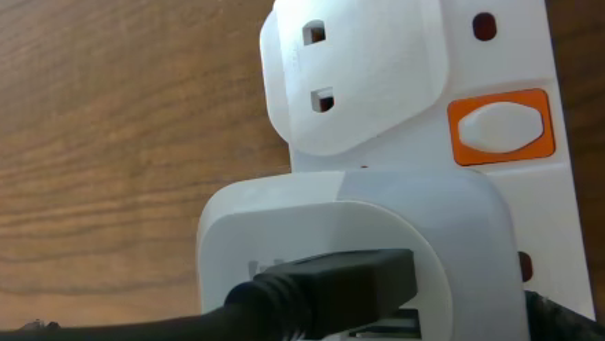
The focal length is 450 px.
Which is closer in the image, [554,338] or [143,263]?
[554,338]

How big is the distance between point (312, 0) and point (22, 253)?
0.193m

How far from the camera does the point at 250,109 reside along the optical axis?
0.159 m

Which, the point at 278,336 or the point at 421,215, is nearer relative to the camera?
the point at 278,336

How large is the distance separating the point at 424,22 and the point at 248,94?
7.1cm

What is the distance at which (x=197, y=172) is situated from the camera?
0.167m

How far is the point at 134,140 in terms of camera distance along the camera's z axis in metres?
0.182

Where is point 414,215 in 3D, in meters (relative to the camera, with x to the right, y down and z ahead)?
(0.019, 0.008, 0.079)

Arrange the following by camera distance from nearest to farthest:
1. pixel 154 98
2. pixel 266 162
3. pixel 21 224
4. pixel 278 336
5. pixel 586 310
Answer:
pixel 278 336, pixel 586 310, pixel 266 162, pixel 154 98, pixel 21 224

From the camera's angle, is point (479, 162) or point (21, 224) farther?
point (21, 224)

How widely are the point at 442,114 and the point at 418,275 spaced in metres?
0.045

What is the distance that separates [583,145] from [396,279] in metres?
0.079

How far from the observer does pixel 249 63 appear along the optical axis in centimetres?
15.9

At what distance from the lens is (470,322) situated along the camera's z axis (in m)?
0.076

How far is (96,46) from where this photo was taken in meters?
0.193

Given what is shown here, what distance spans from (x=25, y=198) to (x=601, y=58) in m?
0.237

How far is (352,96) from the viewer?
11.3 cm

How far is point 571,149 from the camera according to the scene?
11.9cm

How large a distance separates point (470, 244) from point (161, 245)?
0.130 m

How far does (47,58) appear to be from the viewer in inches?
8.15

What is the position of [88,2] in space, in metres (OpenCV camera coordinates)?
(-0.097, -0.076, 0.195)

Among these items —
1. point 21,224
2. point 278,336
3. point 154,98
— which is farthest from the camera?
point 21,224

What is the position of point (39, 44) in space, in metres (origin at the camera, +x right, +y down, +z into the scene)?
(-0.130, -0.062, 0.210)
